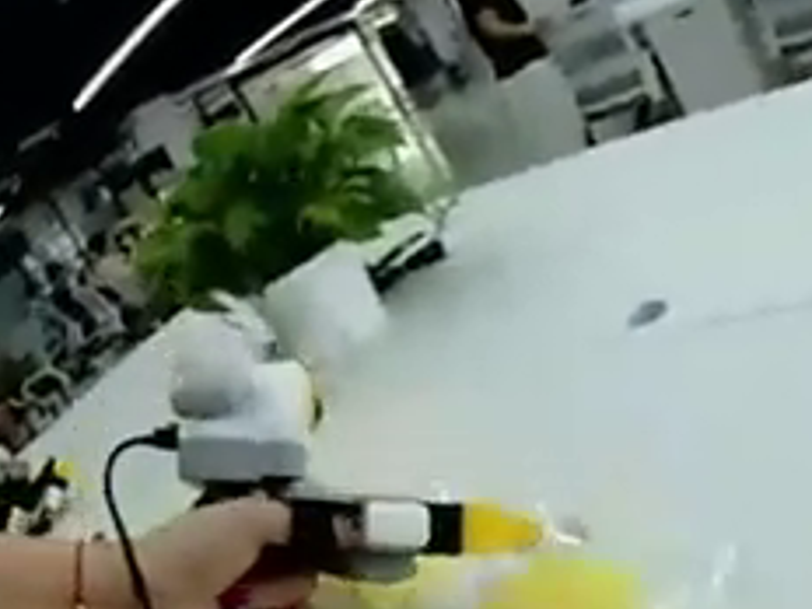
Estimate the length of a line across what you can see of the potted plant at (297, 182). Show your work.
Real size: about 27.2 cm
Opposite edges: (256, 301), (330, 90)
Size in pixels = sqrt((330 - 256)^2 + (301 - 90)^2) = 224 px
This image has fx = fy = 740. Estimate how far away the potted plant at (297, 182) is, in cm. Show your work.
Distance from the camera = focal length * real size / size in pixels = 740 * 27.2 / 224 = 89.9 cm
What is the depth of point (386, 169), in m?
0.889
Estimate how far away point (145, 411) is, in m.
1.217
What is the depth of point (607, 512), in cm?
42.1
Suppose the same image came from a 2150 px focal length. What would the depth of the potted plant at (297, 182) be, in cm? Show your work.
Distance from the camera = focal length * real size / size in pixels = 2150 * 27.2 / 224 = 261.1 cm
